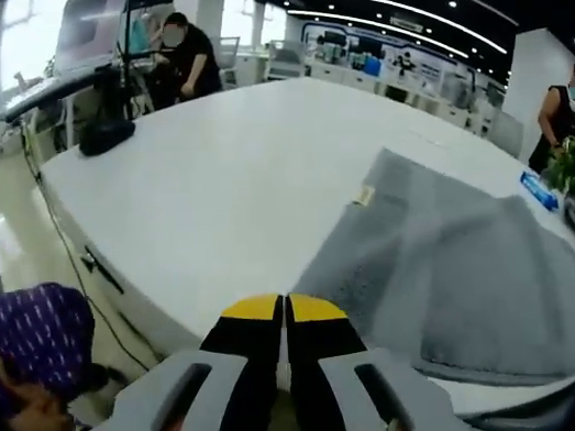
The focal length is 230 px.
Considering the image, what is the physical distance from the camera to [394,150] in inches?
16.08

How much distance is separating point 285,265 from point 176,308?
0.085 m

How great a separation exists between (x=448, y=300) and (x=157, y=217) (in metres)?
0.268

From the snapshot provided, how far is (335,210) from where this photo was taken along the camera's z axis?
23.5cm

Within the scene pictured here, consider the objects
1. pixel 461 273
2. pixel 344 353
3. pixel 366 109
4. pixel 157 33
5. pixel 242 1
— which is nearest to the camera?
pixel 344 353

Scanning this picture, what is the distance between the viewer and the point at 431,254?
20.0cm

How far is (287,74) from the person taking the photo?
240.0 centimetres

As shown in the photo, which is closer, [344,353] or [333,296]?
[344,353]

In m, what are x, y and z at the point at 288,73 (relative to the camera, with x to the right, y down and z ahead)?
(0.026, -1.672, 2.389)

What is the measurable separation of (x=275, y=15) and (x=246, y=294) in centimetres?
701.0

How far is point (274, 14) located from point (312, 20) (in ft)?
3.593

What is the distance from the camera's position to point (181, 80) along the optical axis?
1488 mm

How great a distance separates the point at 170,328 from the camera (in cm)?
12.3

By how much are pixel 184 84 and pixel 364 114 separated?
1561mm

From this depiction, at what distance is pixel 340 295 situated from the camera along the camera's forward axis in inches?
6.17

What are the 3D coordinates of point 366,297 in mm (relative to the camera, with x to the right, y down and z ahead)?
(58, 61, 157)

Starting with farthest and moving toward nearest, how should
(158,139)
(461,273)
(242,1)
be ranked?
1. (242,1)
2. (158,139)
3. (461,273)

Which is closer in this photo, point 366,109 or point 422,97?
point 366,109

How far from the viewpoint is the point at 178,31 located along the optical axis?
1.220 meters

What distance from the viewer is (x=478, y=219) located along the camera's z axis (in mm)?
263

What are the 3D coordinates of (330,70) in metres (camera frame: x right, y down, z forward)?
(0.517, -1.662, 2.303)

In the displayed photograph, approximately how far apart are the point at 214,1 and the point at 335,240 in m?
4.442

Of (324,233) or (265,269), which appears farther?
(324,233)
